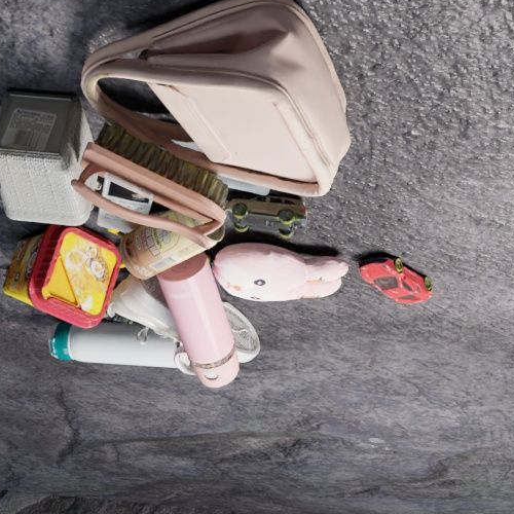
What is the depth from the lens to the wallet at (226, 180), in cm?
95.7
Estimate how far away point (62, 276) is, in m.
1.14
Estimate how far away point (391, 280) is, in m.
1.12
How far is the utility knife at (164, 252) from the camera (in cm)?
117.0
